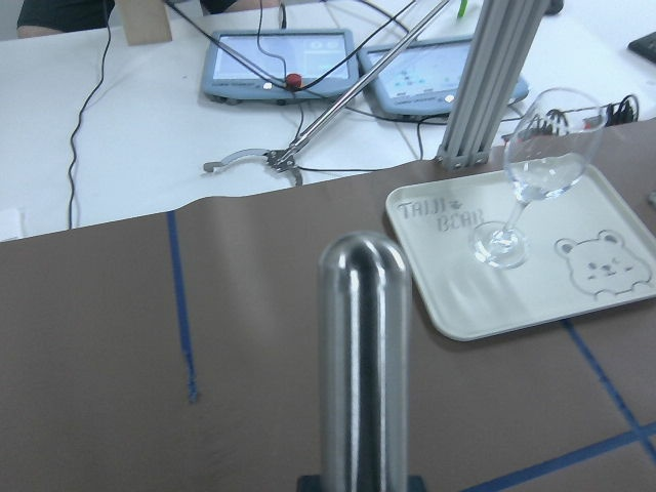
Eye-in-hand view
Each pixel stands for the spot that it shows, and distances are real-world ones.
The direct distance between the spot at 134,401 and the spot at 613,70 works out to 90 centimetres.
Between the spot at 511,361 and the spot at 321,21, the lens is nearest to the spot at 511,361.
Measured in 3D, the distance from the spot at 321,21 to the spot at 511,361 is 73 centimetres.
From where the picture was taken, the spot at 243,439 is about 42 centimetres away.
Measured point to point, the spot at 180,443 and the spot at 243,439 are 6 centimetres apart.
In this image, the depth of the spot at 400,316 is roughly 10 centimetres.
The distance between the lens and the spot at 180,443 is 42 centimetres.
The distance between the lens and the spot at 134,401 is 44 centimetres.
